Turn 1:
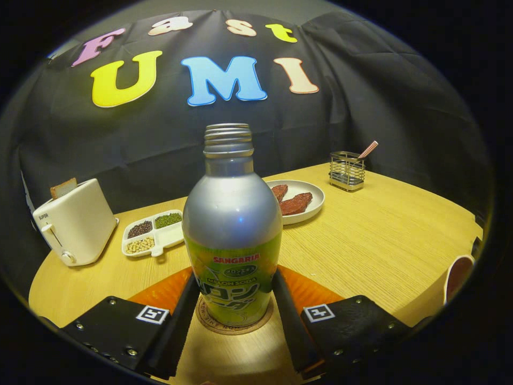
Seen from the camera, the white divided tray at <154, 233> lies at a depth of 27.9 cm.
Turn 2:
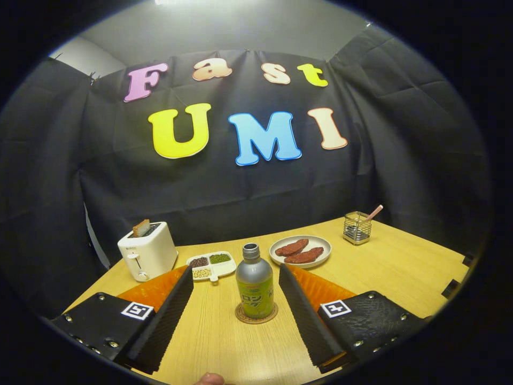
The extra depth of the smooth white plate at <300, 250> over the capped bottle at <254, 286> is 28.2 cm.
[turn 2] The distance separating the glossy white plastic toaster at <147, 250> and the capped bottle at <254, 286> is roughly 28.7 cm.
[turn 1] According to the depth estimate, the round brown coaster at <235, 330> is 11.4 cm from the camera.
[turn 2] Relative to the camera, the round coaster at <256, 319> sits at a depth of 23.9 cm.
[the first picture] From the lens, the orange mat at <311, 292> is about 9.2 cm away.
